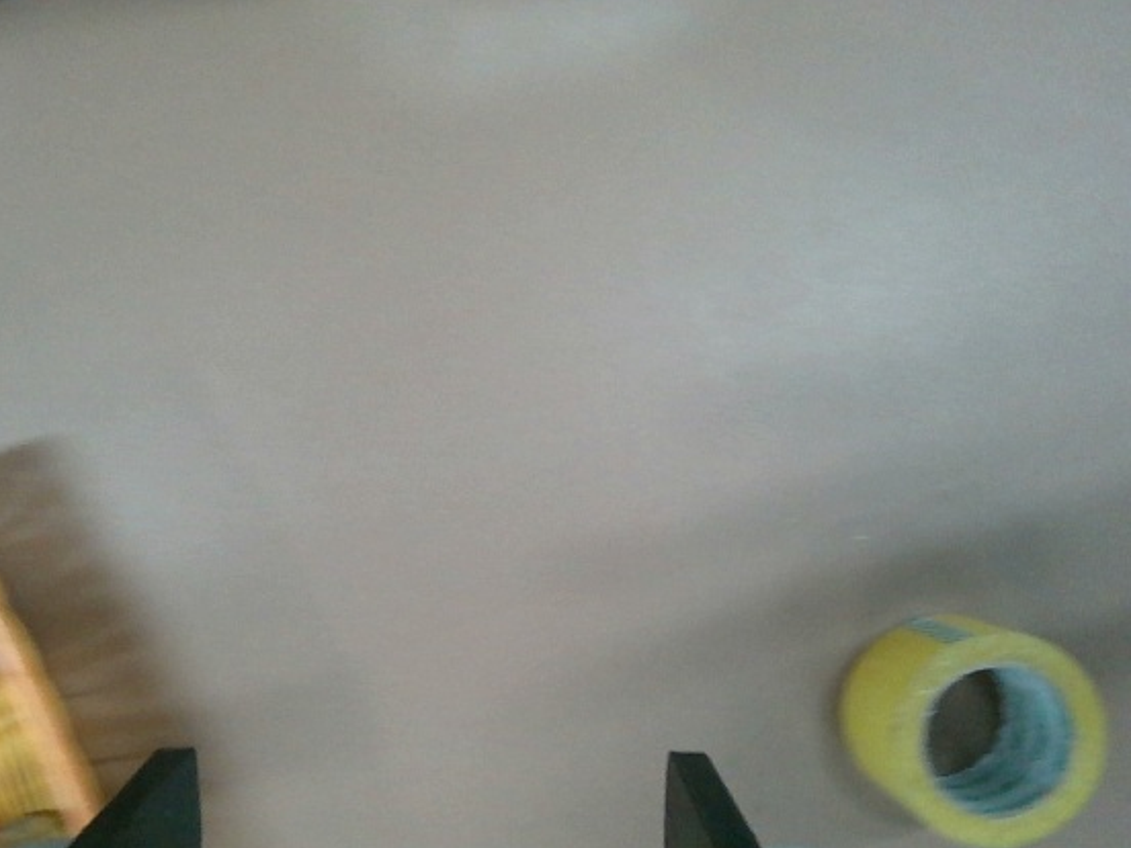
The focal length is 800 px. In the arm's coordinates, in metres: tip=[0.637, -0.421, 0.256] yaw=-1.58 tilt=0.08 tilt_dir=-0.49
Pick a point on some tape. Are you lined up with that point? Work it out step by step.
Tape: at (1033, 781)
Spot straight below the gripper: (445, 606)
Gap right in the image ≈ 0.300 m
Gap up in the image ≈ -0.091 m
Image right, in the arm's axes = (cos(yaw), sin(yaw)) = (cos(-1.58), sin(-1.58)) = (-0.009, -1.000)
Image up, in the arm's axes = (-sin(yaw), cos(yaw)) = (1.000, -0.009)
Move = gap right × image right + gap up × image up = 0.300 × (-0.009, -1.000) + (-0.091) × (1.000, -0.009) = (-0.094, -0.299) m
New position = tip + move = (0.637, -0.421) + (-0.094, -0.299) = (0.543, -0.720) m
Length of the move = √((-0.094)² + (-0.299)²) = 0.313 m
Lined up (within 0.02 m)? 0.313 ≥ 0.02, so no
